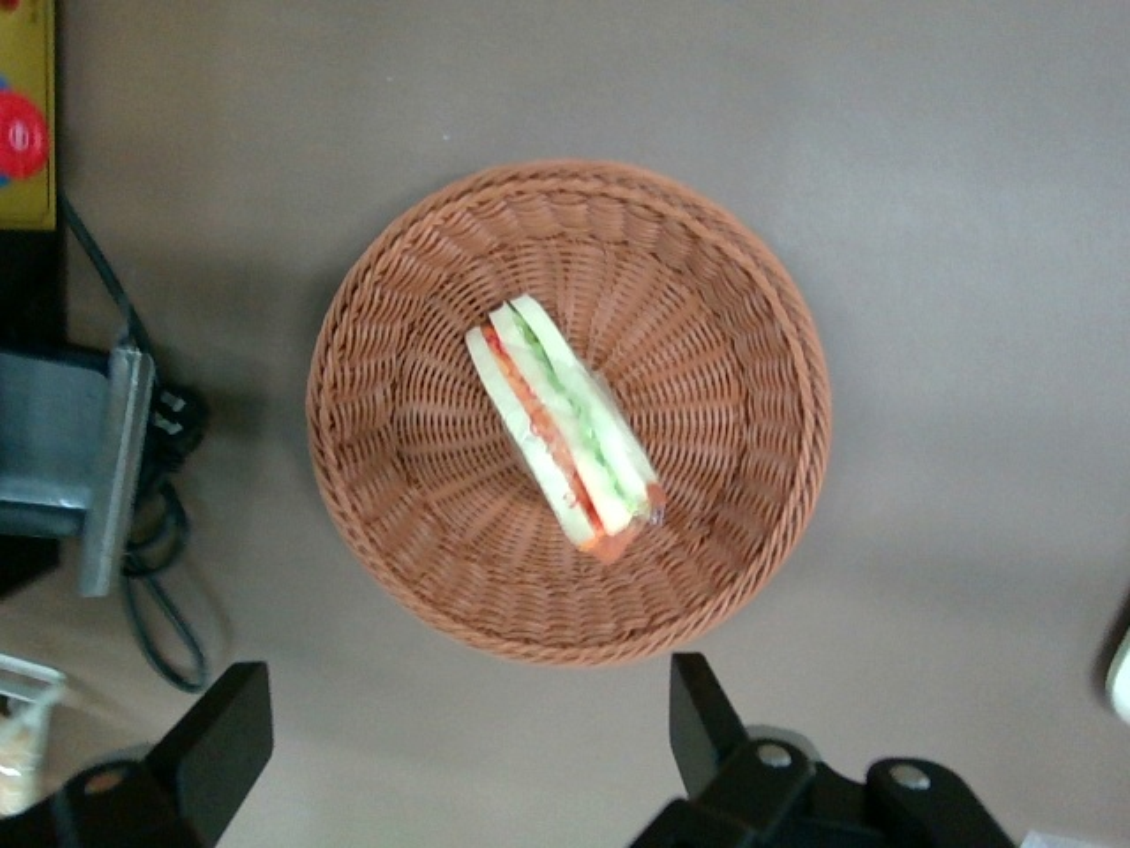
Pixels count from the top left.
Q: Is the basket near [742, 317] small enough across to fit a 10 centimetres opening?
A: No.
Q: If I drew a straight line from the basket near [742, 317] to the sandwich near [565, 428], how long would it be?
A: Approx. 12.7 centimetres.
